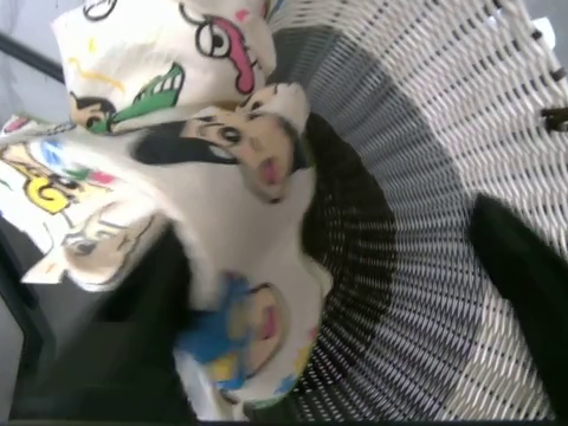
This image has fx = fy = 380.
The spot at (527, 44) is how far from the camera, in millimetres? 277 mm
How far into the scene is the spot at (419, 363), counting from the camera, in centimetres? 45.3 cm
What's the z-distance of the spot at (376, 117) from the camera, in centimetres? 44.2 cm
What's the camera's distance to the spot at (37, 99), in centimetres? 54.0 cm
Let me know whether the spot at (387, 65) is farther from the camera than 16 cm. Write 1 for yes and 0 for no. 1
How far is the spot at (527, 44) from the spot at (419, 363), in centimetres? 35.9 cm
